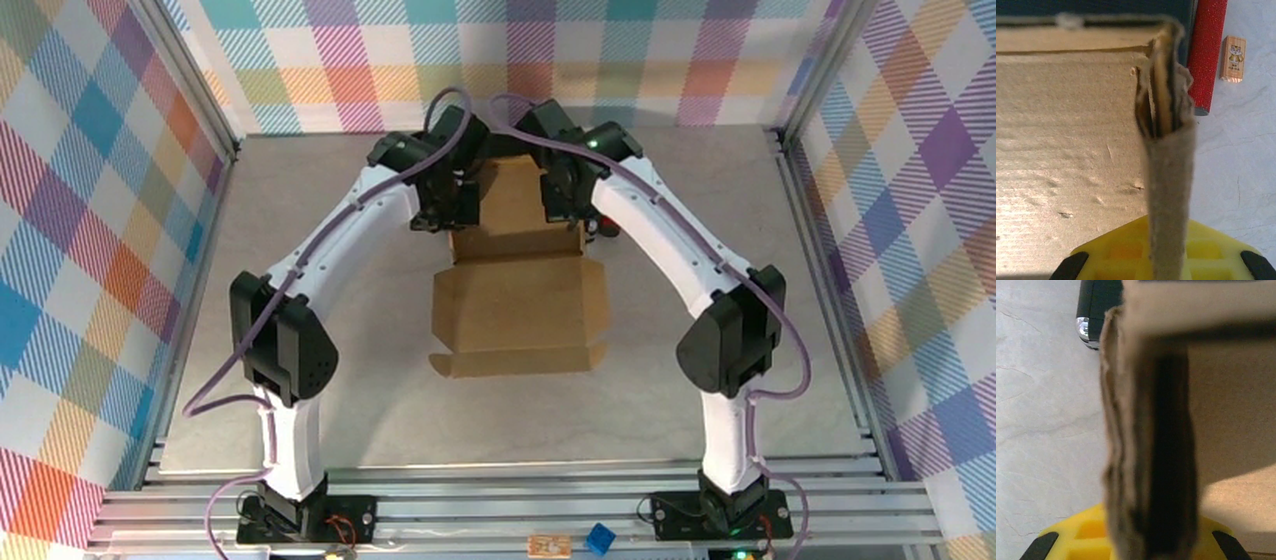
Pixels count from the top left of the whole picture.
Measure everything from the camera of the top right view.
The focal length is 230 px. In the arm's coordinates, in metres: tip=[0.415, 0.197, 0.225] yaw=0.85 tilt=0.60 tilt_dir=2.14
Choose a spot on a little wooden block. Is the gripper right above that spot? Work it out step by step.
Little wooden block: at (1234, 58)
Going straight down, the gripper lands at: (1133, 187)
Error right in the picture ≈ 0.136 m
Error up in the picture ≈ 0.173 m
Picture right, in the arm's axes = (cos(yaw), sin(yaw)) = (cos(0.85), sin(0.85)) = (0.660, 0.751)
Picture up, in the arm's axes = (-sin(yaw), cos(yaw)) = (-0.751, 0.660)
Move = error right × picture right + error up × picture up = 0.136 × (0.660, 0.751) + 0.173 × (-0.751, 0.660) = (-0.040, 0.216) m
Goal = tip + move = (0.415, 0.197) + (-0.040, 0.216) = (0.375, 0.413) m
Distance to move = √((-0.040)² + 0.216²) = 0.220 m
Lined up (within 0.02 m)? 0.220 ≥ 0.02, so no
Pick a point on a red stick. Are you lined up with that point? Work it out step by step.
Red stick: at (1207, 52)
Going straight down, the gripper lands at: (1133, 187)
Error right in the picture ≈ 0.089 m
Error up in the picture ≈ 0.166 m
Picture right, in the arm's axes = (cos(yaw), sin(yaw)) = (cos(0.85), sin(0.85)) = (0.660, 0.751)
Picture up, in the arm's axes = (-sin(yaw), cos(yaw)) = (-0.751, 0.660)
Move = error right × picture right + error up × picture up = 0.089 × (0.660, 0.751) + 0.166 × (-0.751, 0.660) = (-0.066, 0.176) m
Goal = tip + move = (0.415, 0.197) + (-0.066, 0.176) = (0.349, 0.373) m
Distance to move = √((-0.066)² + 0.176²) = 0.188 m
Lined up (within 0.02 m)? 0.188 ≥ 0.02, so no
